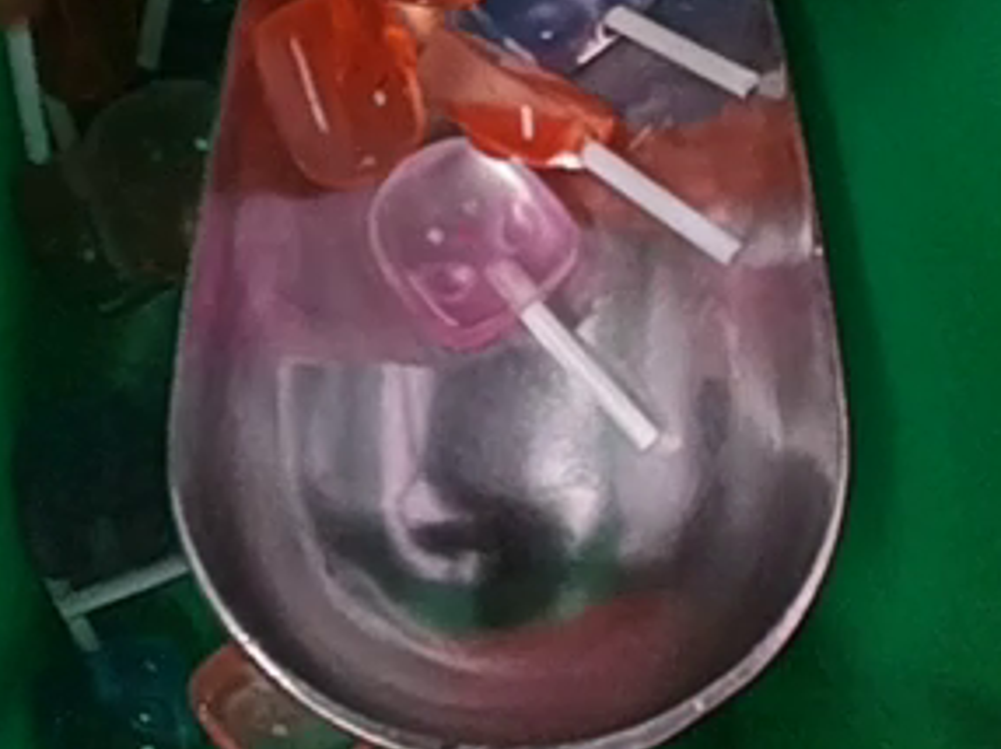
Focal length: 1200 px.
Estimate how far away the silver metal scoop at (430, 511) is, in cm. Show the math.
Real size ≈ 5.6 cm
Edge pixels: (194, 562), (845, 422)
Size in the image = √((845 − 194)² + (562 − 422)²) = 666 px
Depth = focal length × real size ÷ size in the image = 1200 × 5.6 ÷ 666 = 10.1 cm
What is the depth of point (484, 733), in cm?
8.4
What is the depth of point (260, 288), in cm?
10.6
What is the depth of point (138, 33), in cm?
13.6
